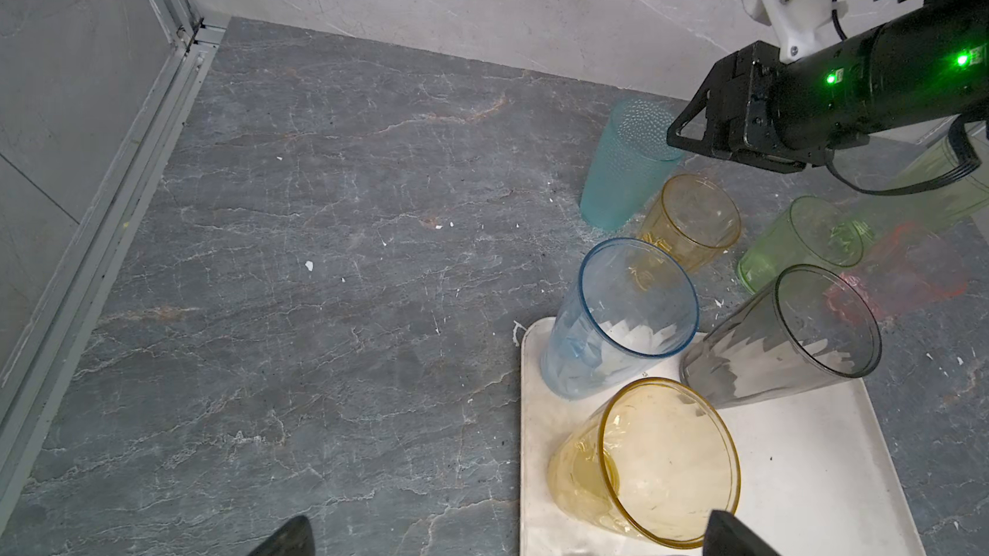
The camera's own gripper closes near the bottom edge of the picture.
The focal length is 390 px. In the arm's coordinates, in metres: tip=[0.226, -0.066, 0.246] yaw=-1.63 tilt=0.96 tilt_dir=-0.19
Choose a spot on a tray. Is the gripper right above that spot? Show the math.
Tray: at (822, 503)
Where the gripper would land: (452, 539)
Offset right in the picture ≈ 0.347 m
Offset up in the picture ≈ 0.023 m
Picture right, in the arm's axes = (cos(yaw), sin(yaw)) = (cos(-1.63), sin(-1.63)) = (-0.059, -0.998)
Picture up, in the arm's axes = (-sin(yaw), cos(yaw)) = (0.998, -0.059)
Move = offset right × picture right + offset up × picture up = 0.347 × (-0.059, -0.998) + 0.023 × (0.998, -0.059) = (0.002, -0.348) m
Target = tip + move = (0.226, -0.066) + (0.002, -0.348) = (0.228, -0.414) m
Distance to move = √(0.002² + (-0.348)²) = 0.348 m
Lined up (within 0.02 m)? 0.348 ≥ 0.02, so no
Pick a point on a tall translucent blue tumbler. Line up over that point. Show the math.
Tall translucent blue tumbler: at (634, 164)
Where the gripper would land: (452, 539)
Offset right in the picture ≈ 0.147 m
Offset up in the picture ≈ 0.287 m
Picture right, in the arm's axes = (cos(yaw), sin(yaw)) = (cos(-1.63), sin(-1.63)) = (-0.059, -0.998)
Picture up, in the arm's axes = (-sin(yaw), cos(yaw)) = (0.998, -0.059)
Move = offset right × picture right + offset up × picture up = 0.147 × (-0.059, -0.998) + 0.287 × (0.998, -0.059) = (0.278, -0.164) m
Target = tip + move = (0.226, -0.066) + (0.278, -0.164) = (0.504, -0.230) m
Distance to move = √(0.278² + (-0.164)²) = 0.323 m
Lined up before the move (within 0.02 m)? 0.323 ≥ 0.02, so no
